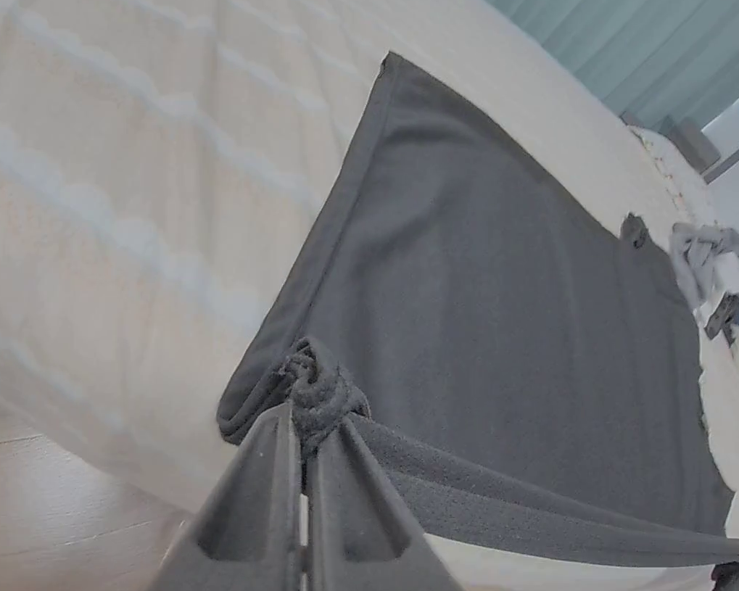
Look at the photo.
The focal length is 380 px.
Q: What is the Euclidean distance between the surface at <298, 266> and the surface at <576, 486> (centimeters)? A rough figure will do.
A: around 21 centimeters
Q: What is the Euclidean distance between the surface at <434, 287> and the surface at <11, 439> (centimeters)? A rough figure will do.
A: around 54 centimeters
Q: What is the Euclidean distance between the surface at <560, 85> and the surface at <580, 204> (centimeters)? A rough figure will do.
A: around 56 centimeters
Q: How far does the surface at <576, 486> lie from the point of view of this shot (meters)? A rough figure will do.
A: around 0.21 meters
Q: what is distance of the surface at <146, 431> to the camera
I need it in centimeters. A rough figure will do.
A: around 14 centimeters
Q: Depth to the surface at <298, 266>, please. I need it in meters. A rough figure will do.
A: around 0.17 meters
